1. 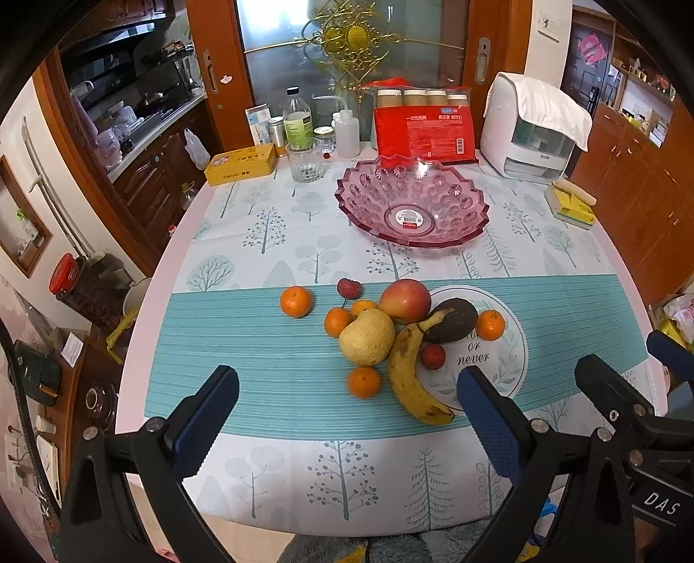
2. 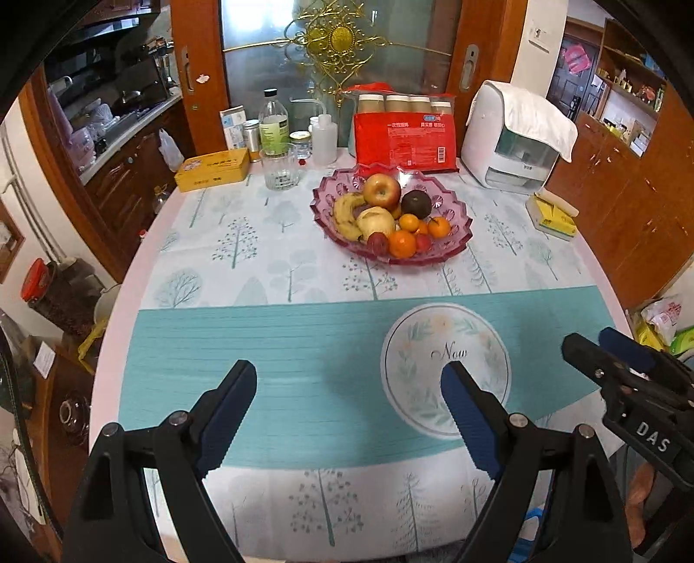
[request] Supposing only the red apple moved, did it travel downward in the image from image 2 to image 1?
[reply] Yes.
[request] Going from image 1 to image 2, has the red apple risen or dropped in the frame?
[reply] Risen.
